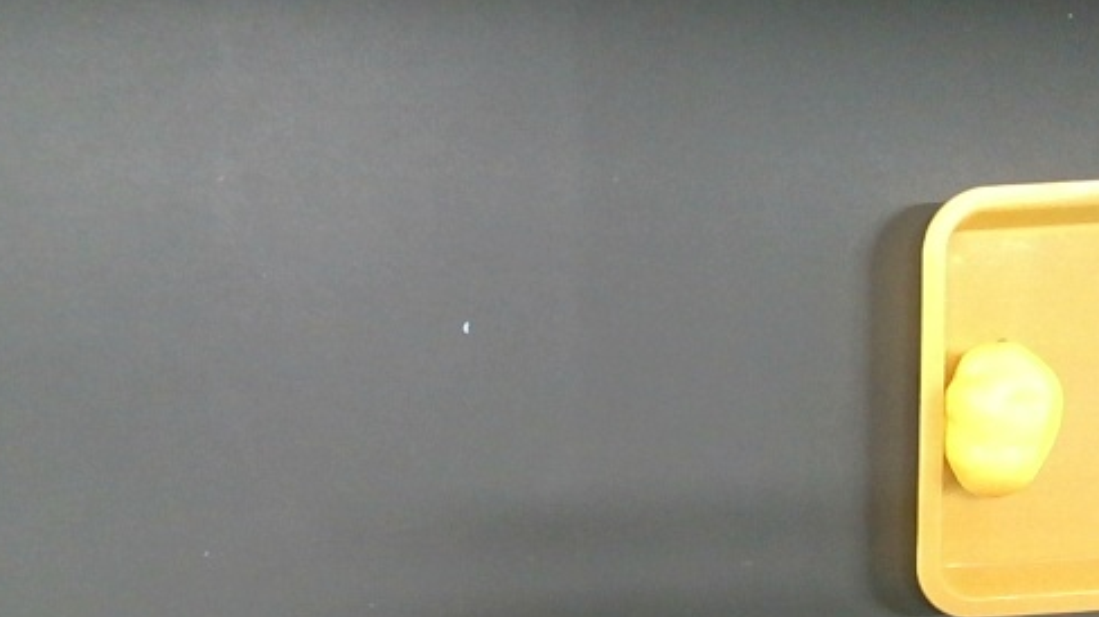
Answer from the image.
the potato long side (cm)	9
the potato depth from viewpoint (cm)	49
